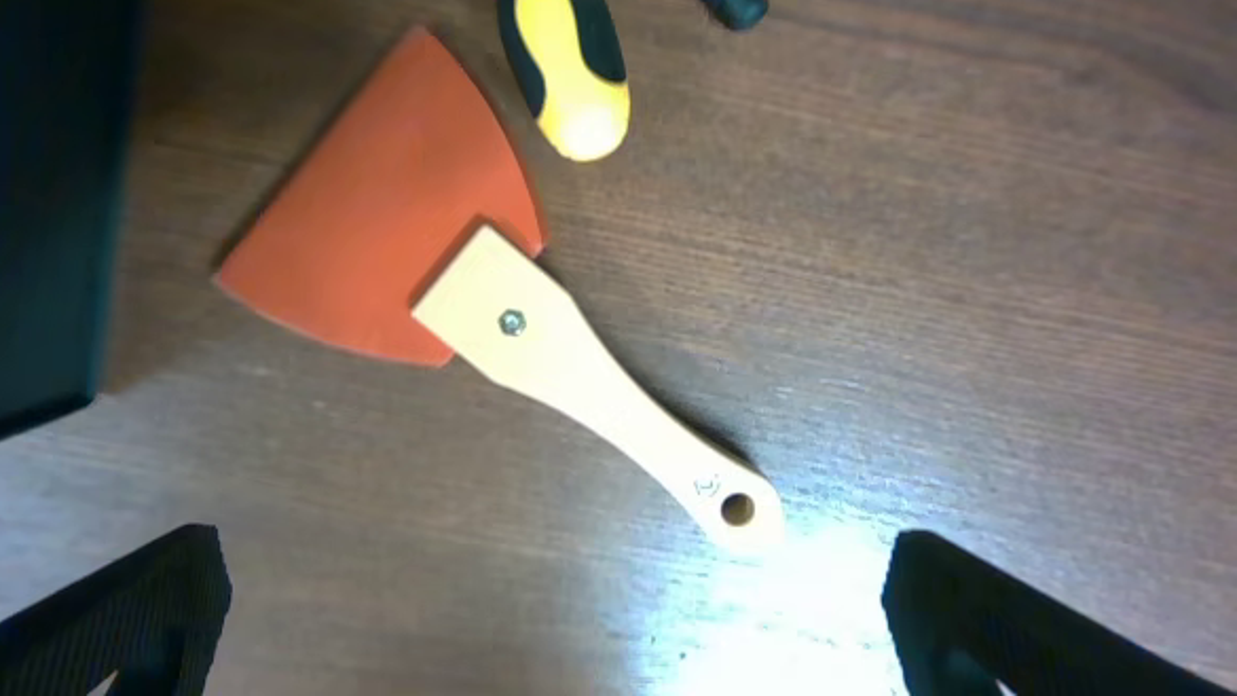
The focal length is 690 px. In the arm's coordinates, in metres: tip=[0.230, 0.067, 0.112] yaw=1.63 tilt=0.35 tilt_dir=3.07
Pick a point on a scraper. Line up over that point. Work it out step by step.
Scraper: pixel (379, 261)
Spot straight below the gripper: (538, 402)
Error right in the picture ≈ -0.046 m
Error up in the picture ≈ 0.041 m
Picture right, in the arm's axes = (cos(yaw), sin(yaw)) = (cos(1.63), sin(1.63)) = (-0.059, 0.998)
Picture up, in the arm's axes = (-sin(yaw), cos(yaw)) = (-0.998, -0.059)
Move = error right · picture right + error up · picture up = -0.046 · (-0.059, 0.998) + 0.041 · (-0.998, -0.059) = (-0.038, -0.048) m
Goal = tip + move = (0.230, 0.067) + (-0.038, -0.048) = (0.192, 0.019) m
Distance to move = √((-0.038)² + (-0.048)²) = 0.061 m
Lined up to begin with (within 0.02 m)? 0.061 ≥ 0.02, so no
